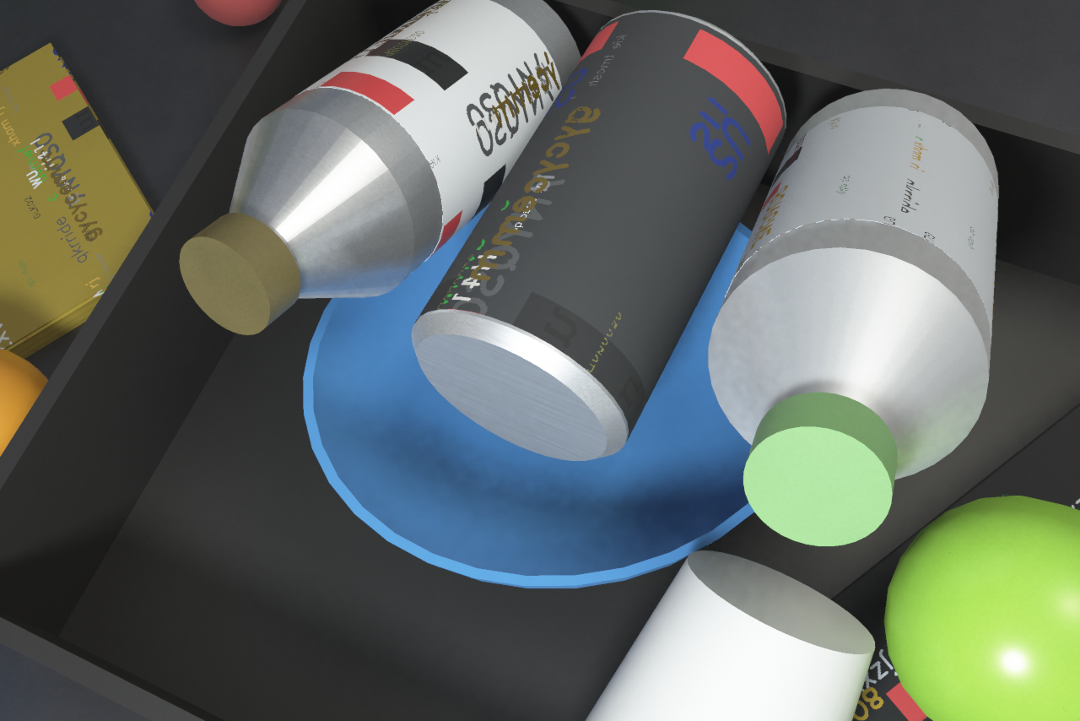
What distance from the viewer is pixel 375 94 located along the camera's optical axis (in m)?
0.352

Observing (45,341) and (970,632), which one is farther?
(45,341)

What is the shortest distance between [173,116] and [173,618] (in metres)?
0.207

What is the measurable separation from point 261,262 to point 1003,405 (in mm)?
247

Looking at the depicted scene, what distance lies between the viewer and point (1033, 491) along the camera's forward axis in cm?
36.8

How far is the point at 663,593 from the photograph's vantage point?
40.7 centimetres

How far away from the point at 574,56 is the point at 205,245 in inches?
5.73

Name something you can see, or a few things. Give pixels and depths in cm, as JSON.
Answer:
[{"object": "bottle", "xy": [860, 312], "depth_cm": 27.1}]

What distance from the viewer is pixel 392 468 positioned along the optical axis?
1.257 ft

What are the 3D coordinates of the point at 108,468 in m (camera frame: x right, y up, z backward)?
(-0.143, -0.036, -0.419)

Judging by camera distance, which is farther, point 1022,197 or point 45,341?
point 45,341

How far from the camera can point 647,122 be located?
345mm

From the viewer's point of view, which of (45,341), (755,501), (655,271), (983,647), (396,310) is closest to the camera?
(755,501)

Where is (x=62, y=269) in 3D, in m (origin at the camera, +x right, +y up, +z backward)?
(-0.180, 0.034, -0.476)

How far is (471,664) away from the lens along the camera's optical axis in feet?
1.330

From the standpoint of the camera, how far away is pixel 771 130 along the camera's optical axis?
37.0cm

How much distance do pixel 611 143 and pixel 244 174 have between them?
0.330ft

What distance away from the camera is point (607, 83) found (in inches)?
13.99
